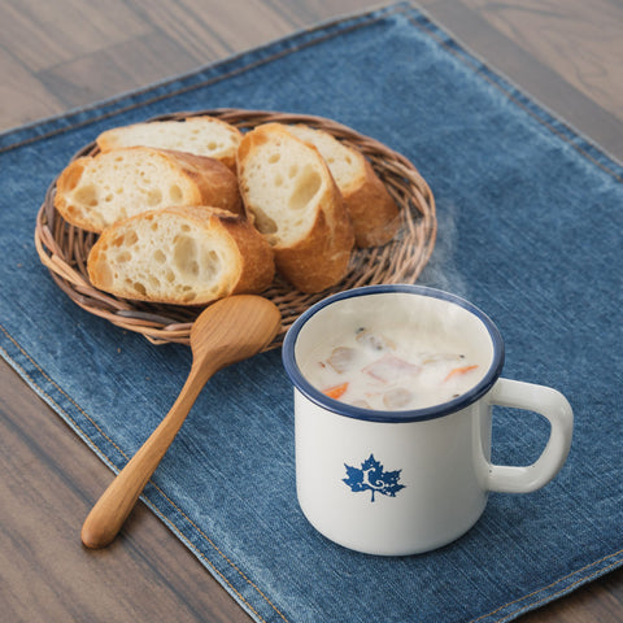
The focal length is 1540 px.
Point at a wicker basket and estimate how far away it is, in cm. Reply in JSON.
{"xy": [280, 292], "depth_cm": 75.3}
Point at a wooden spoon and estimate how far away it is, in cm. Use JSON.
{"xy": [209, 354], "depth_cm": 68.9}
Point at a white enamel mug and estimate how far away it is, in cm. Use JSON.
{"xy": [415, 445], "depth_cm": 59.0}
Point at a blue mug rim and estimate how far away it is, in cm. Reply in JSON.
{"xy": [393, 414], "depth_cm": 57.9}
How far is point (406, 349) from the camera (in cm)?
63.0
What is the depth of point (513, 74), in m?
0.95
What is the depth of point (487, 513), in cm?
64.6
